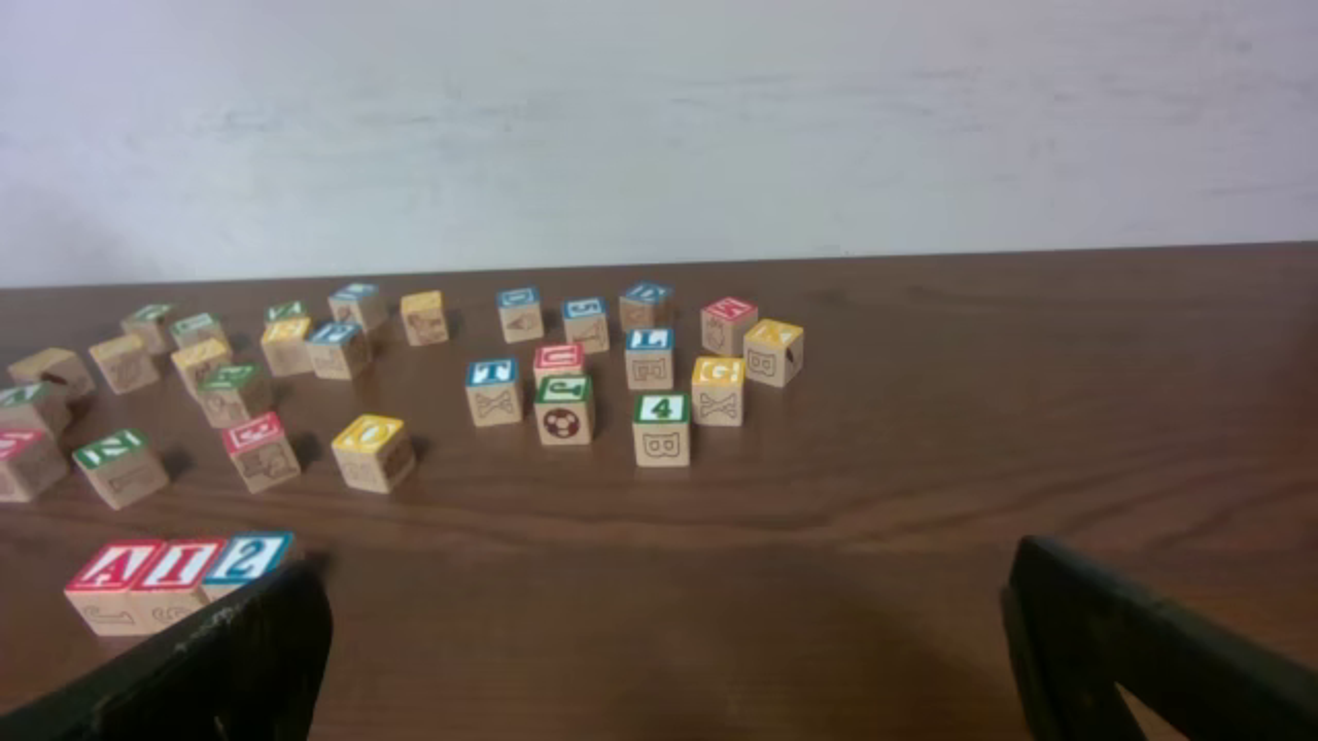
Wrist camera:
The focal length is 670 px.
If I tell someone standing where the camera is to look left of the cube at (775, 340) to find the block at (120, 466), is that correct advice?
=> yes
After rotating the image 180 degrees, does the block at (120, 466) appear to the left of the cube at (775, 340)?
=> no
